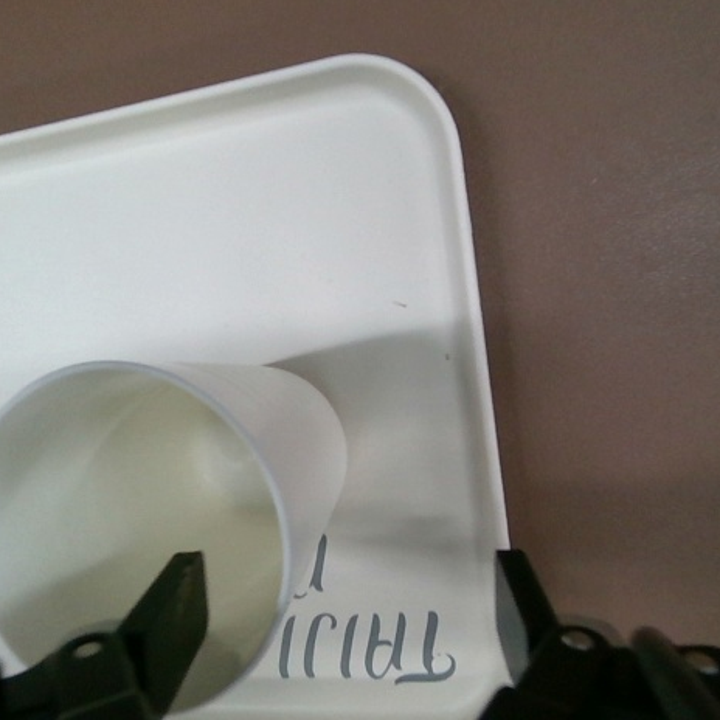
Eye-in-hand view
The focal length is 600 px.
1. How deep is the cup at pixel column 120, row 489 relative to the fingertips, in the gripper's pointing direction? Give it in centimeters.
It's 1.1 centimeters.
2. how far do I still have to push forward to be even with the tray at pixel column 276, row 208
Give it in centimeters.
Roughly 4.7 centimeters.
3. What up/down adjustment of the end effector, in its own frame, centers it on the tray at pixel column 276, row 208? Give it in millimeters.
Move 102 millimeters up.
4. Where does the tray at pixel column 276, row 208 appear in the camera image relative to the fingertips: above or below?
The tray at pixel column 276, row 208 appears above the fingertips in the camera image.
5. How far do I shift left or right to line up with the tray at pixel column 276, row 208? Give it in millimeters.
It comes to 25 millimeters left.
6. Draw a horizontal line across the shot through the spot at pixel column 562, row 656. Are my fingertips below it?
No.
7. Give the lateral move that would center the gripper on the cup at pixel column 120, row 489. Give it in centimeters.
That's 6.6 centimeters left.
